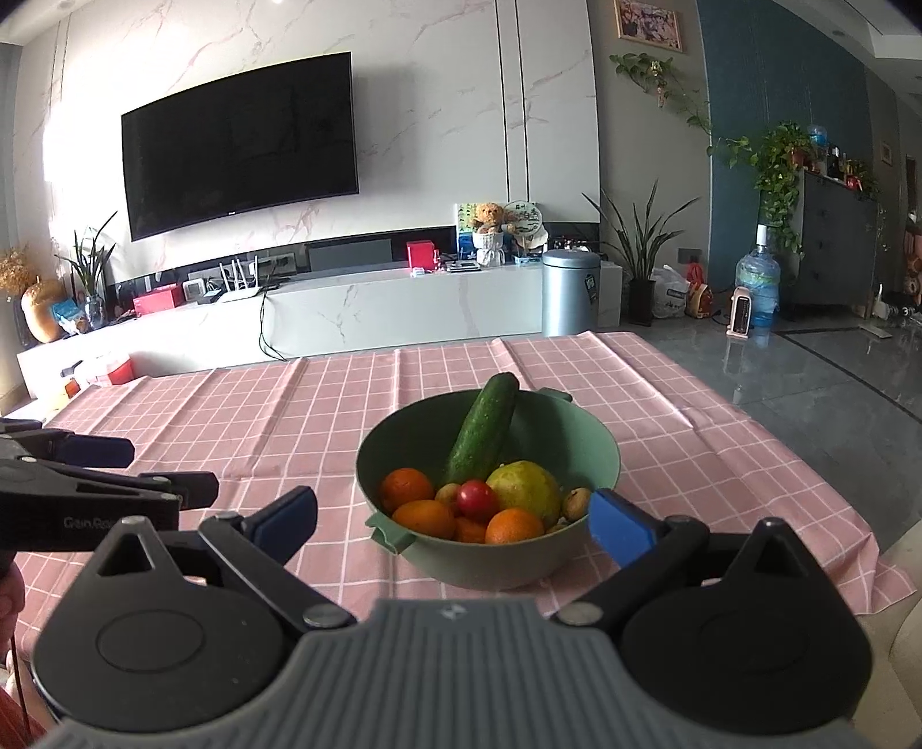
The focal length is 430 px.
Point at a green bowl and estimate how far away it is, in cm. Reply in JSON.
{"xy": [599, 461], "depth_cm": 32.8}
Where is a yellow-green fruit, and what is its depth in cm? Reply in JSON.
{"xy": [526, 485], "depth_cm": 30.5}
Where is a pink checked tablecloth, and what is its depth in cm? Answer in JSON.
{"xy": [259, 415], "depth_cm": 54.4}
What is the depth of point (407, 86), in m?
1.630
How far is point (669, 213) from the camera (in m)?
2.058
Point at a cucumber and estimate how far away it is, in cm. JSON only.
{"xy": [482, 434], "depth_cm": 34.7}
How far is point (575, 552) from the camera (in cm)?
26.5
